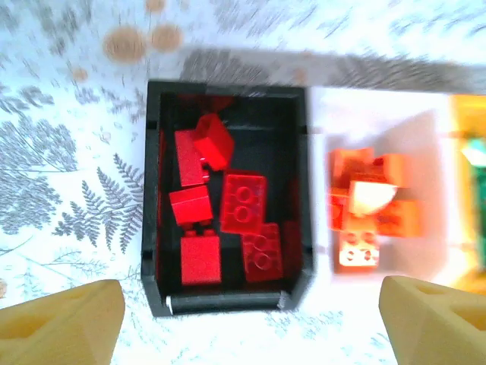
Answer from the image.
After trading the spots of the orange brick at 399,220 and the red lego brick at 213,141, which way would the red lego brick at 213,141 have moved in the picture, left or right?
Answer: right
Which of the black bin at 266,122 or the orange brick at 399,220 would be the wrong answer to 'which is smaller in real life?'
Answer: the black bin
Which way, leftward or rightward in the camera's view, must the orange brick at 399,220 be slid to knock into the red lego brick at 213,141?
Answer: leftward
